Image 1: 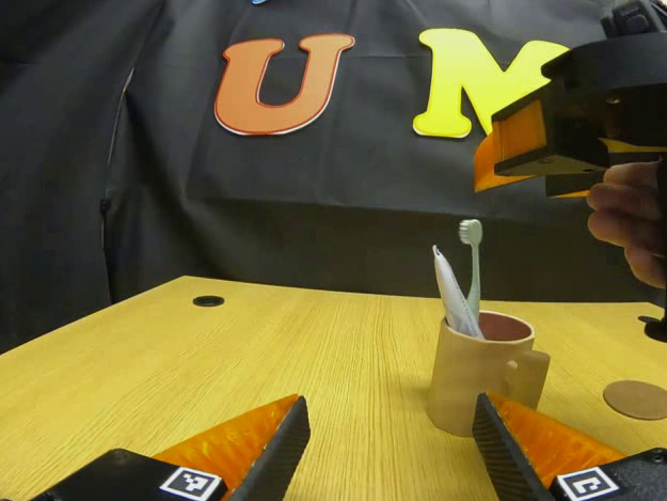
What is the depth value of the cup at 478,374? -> approximately 20.7 centimeters
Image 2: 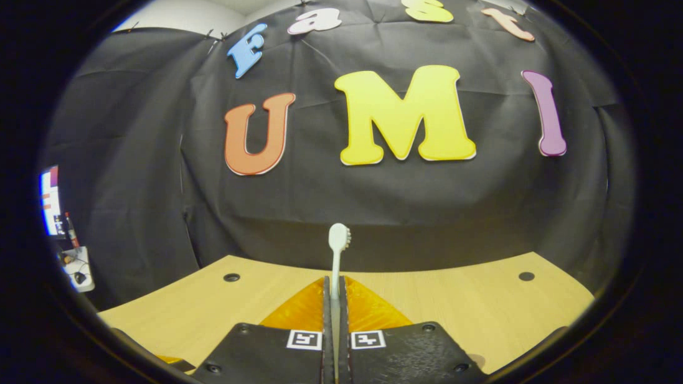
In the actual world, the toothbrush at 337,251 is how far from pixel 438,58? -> approximately 64.2 centimeters
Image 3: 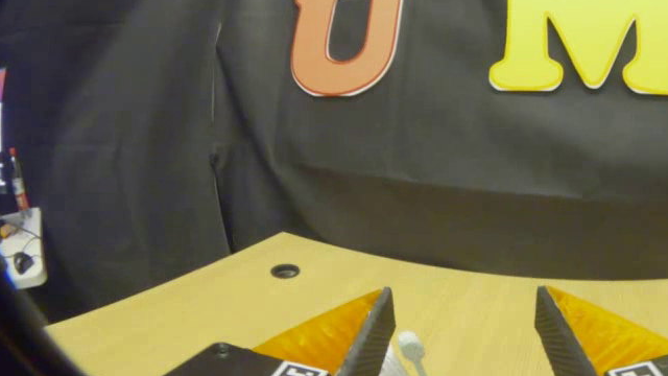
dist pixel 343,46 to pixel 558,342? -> approximately 63.9 centimeters
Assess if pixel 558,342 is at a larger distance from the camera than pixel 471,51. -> no
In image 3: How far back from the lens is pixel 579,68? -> approximately 34.5 centimeters
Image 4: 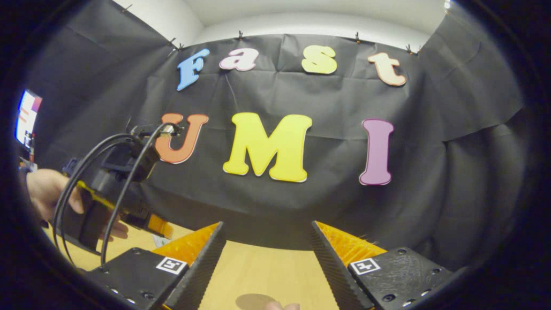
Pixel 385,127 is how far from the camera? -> approximately 61.0 centimeters
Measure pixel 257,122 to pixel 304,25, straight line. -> approximately 123.6 centimeters
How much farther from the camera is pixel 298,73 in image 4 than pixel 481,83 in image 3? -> 34.5 centimeters
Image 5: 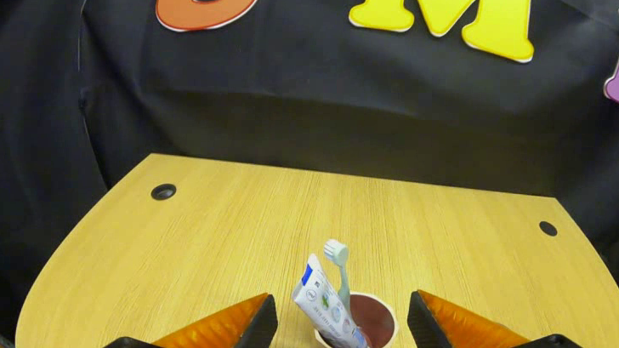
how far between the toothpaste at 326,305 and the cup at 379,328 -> approximately 8.4 centimeters
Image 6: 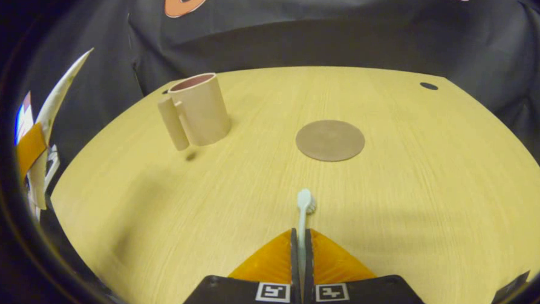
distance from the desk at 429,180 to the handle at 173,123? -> approximately 31.9 centimeters
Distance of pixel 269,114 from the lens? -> approximately 35.1 centimeters
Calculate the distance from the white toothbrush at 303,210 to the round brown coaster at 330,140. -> approximately 13.6 centimeters
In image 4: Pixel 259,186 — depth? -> approximately 68.0 centimeters
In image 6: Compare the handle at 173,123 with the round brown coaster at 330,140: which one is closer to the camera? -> the handle
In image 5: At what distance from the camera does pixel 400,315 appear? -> approximately 29.0 centimeters
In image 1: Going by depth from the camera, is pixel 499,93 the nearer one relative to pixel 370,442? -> no
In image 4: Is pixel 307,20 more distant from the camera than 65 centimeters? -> yes
